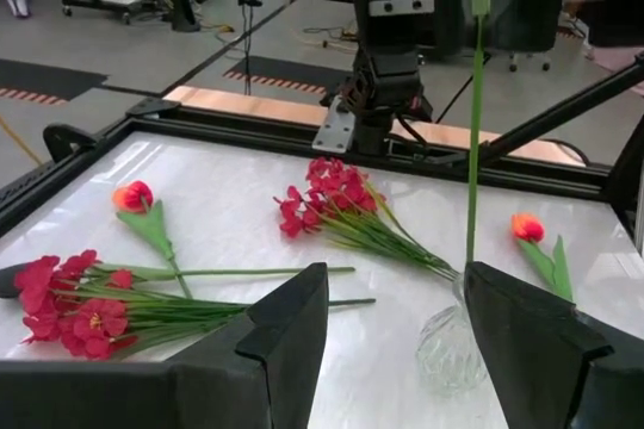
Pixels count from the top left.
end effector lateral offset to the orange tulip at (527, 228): Right 7.5 inches.
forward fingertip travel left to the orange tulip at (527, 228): 13.2 inches.
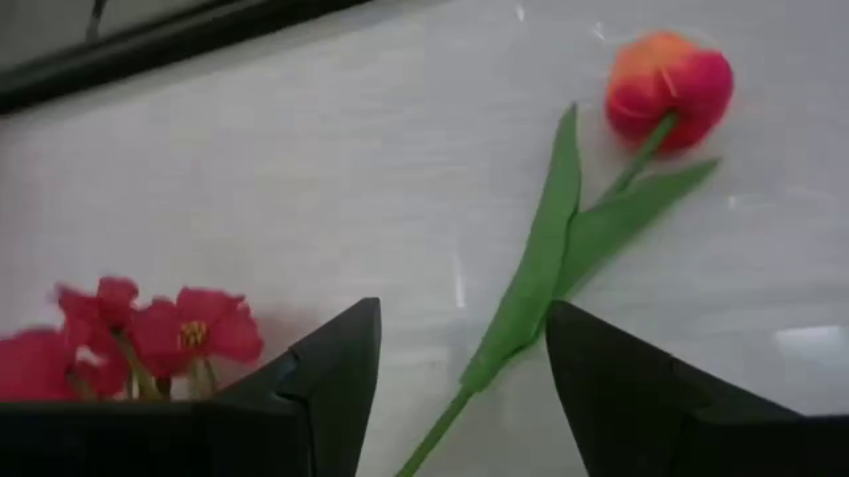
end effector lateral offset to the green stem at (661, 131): Right 2.4 inches.
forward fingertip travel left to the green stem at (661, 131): 1.5 inches.
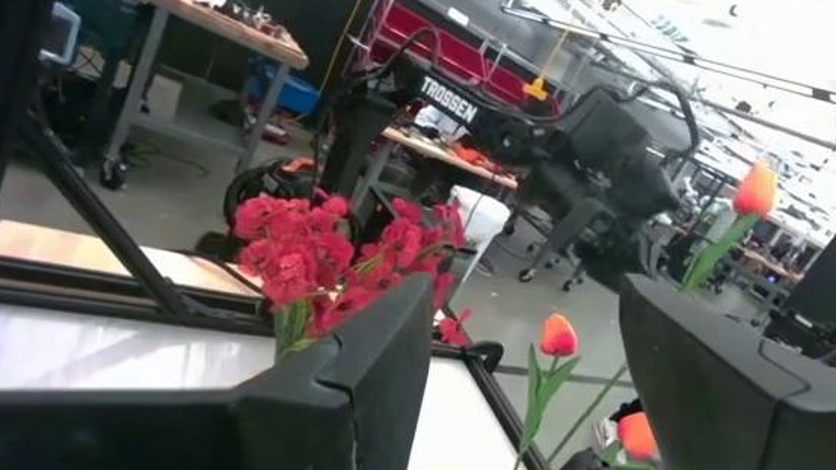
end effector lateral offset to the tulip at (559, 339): Right 2.7 inches.
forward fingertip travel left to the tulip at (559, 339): 12.4 inches.
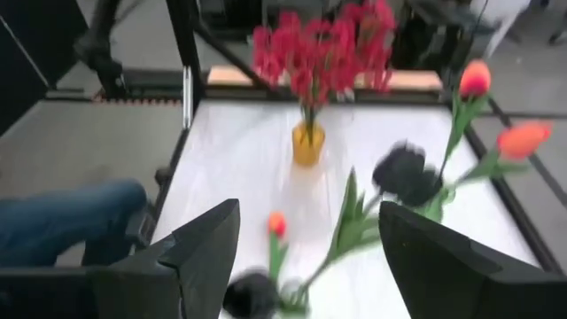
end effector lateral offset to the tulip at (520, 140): Right 9.1 inches.
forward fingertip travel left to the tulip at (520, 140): 7.2 inches.
